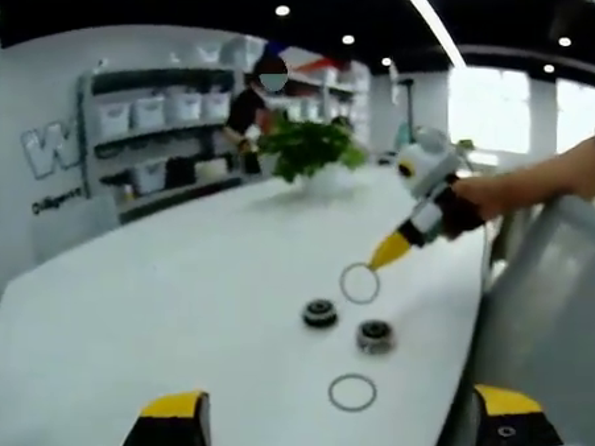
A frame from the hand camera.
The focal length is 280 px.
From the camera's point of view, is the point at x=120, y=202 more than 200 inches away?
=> no
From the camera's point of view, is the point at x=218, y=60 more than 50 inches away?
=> yes
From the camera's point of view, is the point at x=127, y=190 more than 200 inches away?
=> no
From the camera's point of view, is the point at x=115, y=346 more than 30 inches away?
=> no
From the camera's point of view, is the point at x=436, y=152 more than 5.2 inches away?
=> yes
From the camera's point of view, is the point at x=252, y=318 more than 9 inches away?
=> yes
